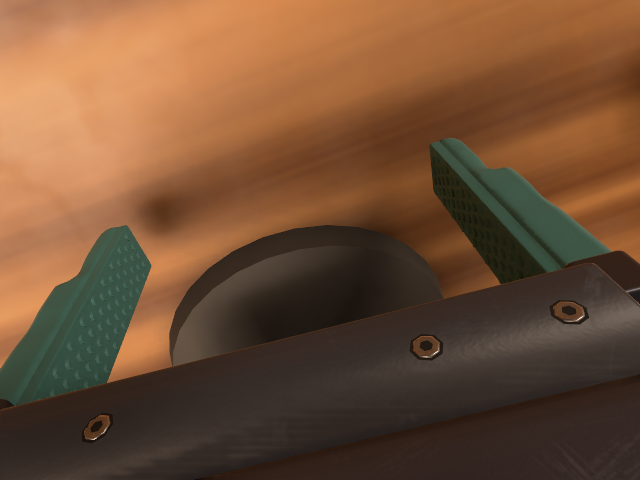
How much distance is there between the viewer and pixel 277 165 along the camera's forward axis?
16.4 cm

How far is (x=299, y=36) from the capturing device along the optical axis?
140mm

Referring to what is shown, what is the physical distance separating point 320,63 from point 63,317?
0.11 m

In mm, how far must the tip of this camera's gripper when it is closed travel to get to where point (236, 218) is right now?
31

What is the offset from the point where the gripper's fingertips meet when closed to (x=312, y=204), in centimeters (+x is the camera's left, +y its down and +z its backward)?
(-1.0, -0.3, -2.5)

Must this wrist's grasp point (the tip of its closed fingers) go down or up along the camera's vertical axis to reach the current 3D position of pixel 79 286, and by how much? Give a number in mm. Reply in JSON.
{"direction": "down", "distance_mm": 26}

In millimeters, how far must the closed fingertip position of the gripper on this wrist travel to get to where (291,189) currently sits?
22

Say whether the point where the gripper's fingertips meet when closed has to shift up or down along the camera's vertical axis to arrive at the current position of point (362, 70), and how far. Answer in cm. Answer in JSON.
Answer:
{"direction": "up", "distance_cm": 5.0}

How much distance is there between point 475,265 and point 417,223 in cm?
4.7

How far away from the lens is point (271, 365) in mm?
63

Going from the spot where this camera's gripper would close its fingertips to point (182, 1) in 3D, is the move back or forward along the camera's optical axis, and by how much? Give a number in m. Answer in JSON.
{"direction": "back", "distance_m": 0.024}

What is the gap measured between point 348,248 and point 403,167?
0.04 meters

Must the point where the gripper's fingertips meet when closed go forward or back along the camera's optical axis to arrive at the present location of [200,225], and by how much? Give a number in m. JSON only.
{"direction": "forward", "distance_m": 0.021}

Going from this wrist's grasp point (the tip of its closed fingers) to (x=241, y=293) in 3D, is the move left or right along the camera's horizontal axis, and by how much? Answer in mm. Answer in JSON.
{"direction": "left", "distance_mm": 20}

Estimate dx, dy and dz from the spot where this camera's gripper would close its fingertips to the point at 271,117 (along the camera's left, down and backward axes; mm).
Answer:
(4, -34, -1)

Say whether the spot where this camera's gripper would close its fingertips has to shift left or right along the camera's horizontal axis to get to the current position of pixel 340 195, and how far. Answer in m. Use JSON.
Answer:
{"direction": "right", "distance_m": 0.022}

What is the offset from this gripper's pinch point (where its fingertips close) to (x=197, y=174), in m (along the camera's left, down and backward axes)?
(0.034, -0.013, -0.008)

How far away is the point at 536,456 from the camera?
0.04 metres

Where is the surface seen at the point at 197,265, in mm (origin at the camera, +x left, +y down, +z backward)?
(55, 11, -184)

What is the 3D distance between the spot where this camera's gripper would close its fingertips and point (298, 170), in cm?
2.3
